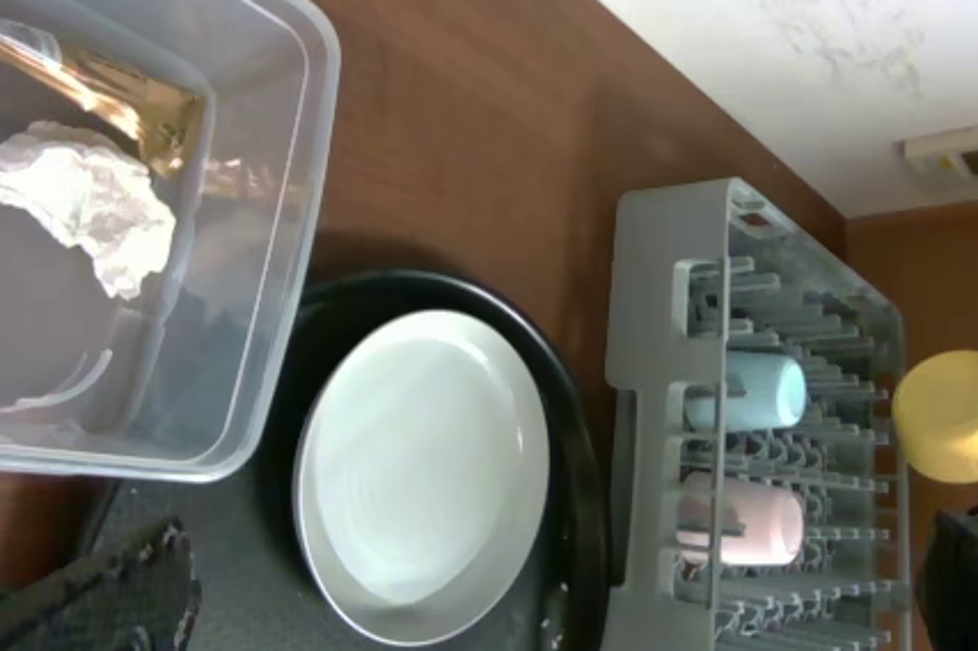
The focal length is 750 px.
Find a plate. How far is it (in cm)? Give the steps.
Position in the image: (420, 452)
Endpoints: (400, 645), (442, 311)
Apparent span = √((442 − 400)² + (645 − 311)²) = 337 px
Physical span ≈ 18.8 cm
Depth = focal length × physical span ÷ apparent span = 750 × 18.8 ÷ 337 = 41.8 cm
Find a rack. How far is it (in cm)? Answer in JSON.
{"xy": [793, 631], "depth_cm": 70.7}
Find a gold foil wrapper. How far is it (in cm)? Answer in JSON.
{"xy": [145, 106], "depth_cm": 31.0}
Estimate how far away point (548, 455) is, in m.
0.505
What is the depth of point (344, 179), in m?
0.426
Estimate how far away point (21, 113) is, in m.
0.286
